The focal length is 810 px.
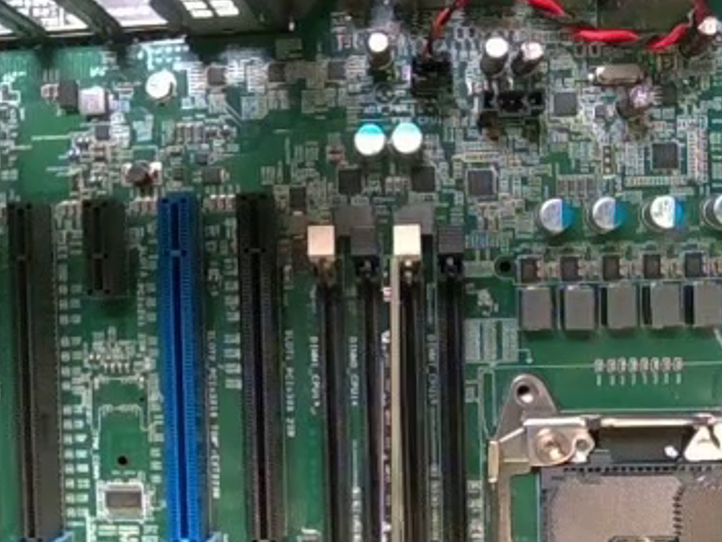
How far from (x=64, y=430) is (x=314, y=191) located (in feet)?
0.307

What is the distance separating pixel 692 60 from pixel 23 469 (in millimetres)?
202

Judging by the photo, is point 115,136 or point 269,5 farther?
point 115,136

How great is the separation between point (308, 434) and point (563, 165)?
0.095 metres

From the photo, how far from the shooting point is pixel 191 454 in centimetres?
20.4

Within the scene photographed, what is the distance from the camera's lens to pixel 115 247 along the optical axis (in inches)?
8.25

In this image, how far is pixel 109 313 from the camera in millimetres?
215

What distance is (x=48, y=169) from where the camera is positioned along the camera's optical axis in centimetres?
21.6

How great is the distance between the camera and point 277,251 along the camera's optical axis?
21.1 centimetres

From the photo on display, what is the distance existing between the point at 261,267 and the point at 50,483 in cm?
8.2

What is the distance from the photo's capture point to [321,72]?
0.212 meters

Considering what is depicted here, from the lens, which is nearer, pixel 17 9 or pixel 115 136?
pixel 17 9

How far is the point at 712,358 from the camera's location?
0.205 m

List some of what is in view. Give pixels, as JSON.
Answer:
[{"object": "ram", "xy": [394, 462]}]

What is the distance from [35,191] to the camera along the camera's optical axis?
8.50 inches

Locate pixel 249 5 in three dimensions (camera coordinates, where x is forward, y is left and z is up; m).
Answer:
(0.193, 0.027, 0.063)

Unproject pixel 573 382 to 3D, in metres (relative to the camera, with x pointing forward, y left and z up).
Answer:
(0.207, -0.054, -0.029)
